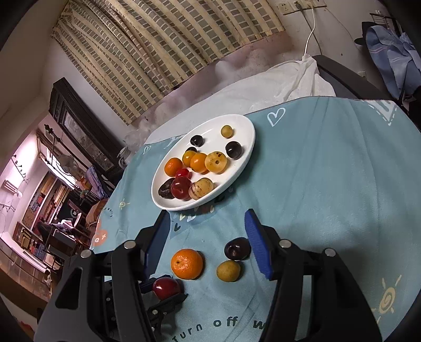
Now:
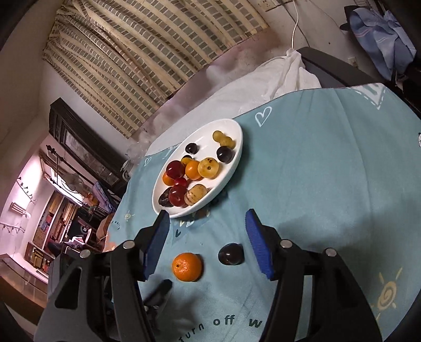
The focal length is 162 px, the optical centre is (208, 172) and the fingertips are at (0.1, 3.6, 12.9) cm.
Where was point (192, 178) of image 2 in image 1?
[196, 171]
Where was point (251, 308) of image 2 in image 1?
[256, 310]
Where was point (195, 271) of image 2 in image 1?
[196, 269]
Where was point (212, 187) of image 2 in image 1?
[219, 182]
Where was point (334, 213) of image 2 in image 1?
[345, 219]
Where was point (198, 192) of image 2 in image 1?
[204, 186]
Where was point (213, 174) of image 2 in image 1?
[220, 169]
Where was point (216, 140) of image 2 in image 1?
[224, 135]
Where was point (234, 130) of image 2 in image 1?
[245, 127]
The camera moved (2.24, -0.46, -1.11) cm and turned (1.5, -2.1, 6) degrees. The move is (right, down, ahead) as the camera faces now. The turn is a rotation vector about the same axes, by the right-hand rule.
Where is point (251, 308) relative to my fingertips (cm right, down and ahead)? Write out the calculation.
In image 1: (256, 310)
Lens distortion: too large to triangulate
Depth by eye ~ 11.9 cm
Right of the camera ~ 4.5 cm
Down from the camera ~ 14.2 cm
From the fingertips = (right, down, depth) - fingertips = (4.5, 14.2, 11.9) - (0.1, 3.6, 12.9) = (4.4, 10.6, -1.0) cm
If I closed now, would that point be between the fingertips? no
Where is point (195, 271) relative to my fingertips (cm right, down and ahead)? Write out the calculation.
In image 1: (196, 269)
Lens distortion: too large to triangulate
Depth by eye ~ 18.8 cm
Right of the camera ~ -1.8 cm
Down from the camera ~ 13.4 cm
From the fingertips = (right, down, depth) - fingertips = (-1.8, 13.4, 18.8) - (0.1, 3.6, 12.9) = (-1.9, 9.8, 5.9) cm
If I closed now, would that point be between the fingertips? no
